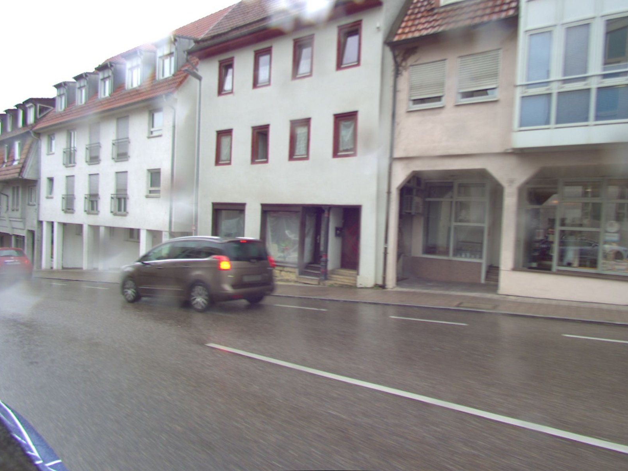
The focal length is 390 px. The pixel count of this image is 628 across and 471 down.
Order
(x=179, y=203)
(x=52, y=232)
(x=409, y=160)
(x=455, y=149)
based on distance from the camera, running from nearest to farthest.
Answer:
(x=455, y=149) → (x=409, y=160) → (x=179, y=203) → (x=52, y=232)

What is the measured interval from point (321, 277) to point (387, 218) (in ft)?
9.73

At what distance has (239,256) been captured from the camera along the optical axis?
25.9ft

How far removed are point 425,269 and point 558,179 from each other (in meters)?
4.87

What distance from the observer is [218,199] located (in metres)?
15.8

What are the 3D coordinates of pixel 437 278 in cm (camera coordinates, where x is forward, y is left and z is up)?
(1285, -413, -138)

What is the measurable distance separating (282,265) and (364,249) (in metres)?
4.21

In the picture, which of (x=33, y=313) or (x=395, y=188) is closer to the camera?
(x=33, y=313)

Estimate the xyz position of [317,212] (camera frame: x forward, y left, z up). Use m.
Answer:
(14.15, -0.16, 0.81)

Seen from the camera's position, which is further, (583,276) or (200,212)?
(200,212)

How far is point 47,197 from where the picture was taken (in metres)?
26.9

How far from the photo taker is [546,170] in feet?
32.0

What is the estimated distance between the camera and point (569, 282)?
349 inches

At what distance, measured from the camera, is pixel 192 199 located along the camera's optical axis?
18509mm

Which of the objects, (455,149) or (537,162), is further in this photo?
(455,149)

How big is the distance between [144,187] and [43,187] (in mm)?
12661

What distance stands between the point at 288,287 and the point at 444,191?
747 cm

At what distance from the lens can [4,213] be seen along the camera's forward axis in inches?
1261

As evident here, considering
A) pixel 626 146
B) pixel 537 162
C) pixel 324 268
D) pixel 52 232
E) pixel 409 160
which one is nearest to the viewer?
pixel 626 146

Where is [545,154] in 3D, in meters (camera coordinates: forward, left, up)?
(9.14, -5.57, 1.89)

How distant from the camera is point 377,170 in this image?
11.7 meters

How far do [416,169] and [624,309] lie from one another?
5781mm

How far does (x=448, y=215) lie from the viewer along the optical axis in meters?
13.1
